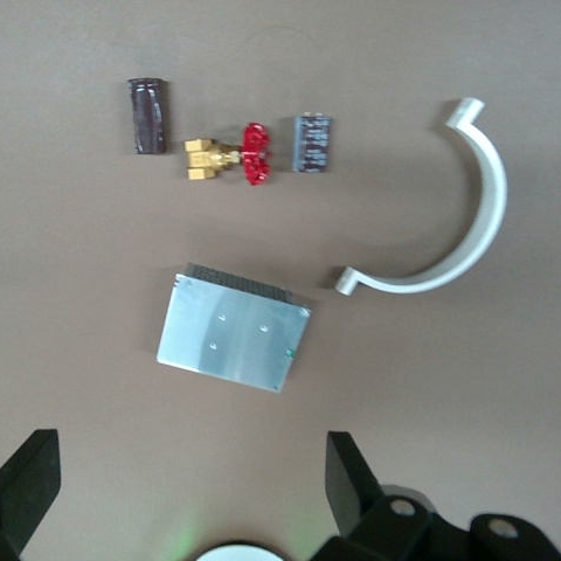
How far to the left or right of where the gripper is pointing is the white curved clamp @ <489, 219>? (Unit: millimetres) Answer: Should be 252 mm to the right.
How far ahead of your fingertips is the white curved clamp @ <489, 219>, counting only the way the gripper faces? (Unit: millimetres) Answer: About 252 mm, forward only.
In the gripper's frame of reference, is the white curved clamp @ <489, 219> up or down from the jaws' axis, and how much? (Unit: millimetres) Answer: Looks like 100 mm up.
